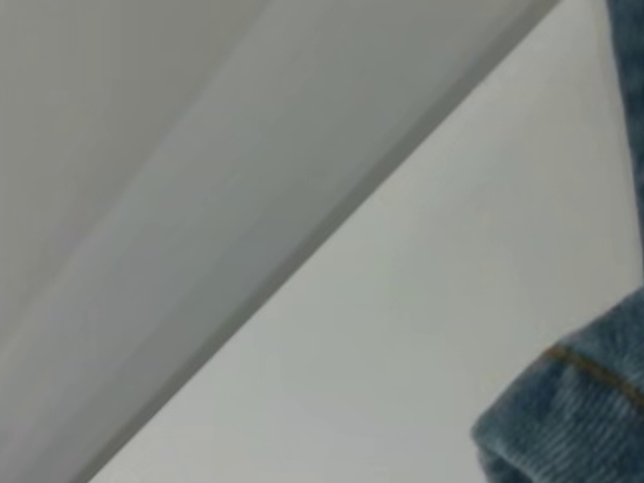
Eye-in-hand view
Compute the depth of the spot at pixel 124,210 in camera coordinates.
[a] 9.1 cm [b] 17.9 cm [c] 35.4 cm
c
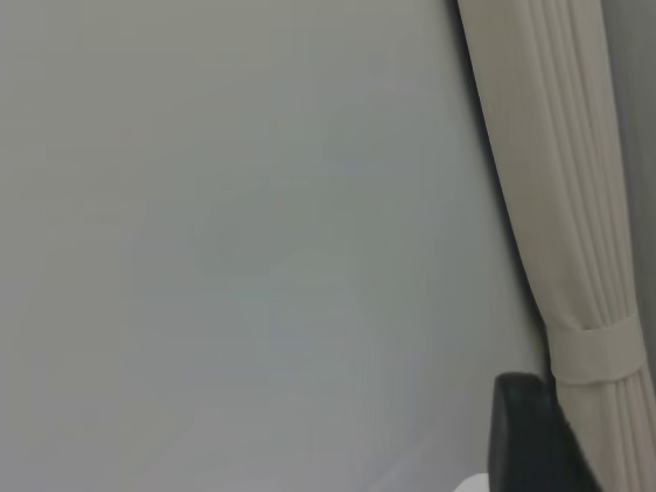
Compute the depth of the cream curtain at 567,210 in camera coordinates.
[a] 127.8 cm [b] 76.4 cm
b
